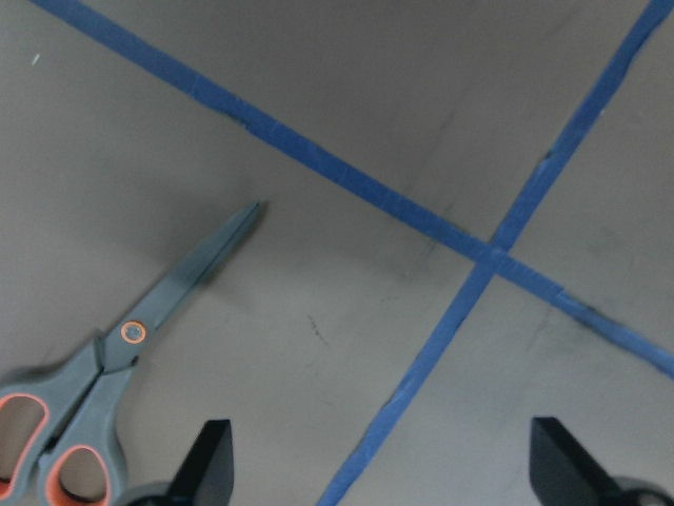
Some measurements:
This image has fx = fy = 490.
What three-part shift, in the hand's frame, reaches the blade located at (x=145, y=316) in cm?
10.1 cm left, 2.3 cm up and 6.5 cm forward

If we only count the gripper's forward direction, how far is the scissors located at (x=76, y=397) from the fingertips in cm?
6.3 cm

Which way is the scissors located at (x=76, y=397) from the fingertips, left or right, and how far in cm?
13.4 cm left

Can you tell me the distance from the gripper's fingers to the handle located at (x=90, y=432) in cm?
14.9 cm

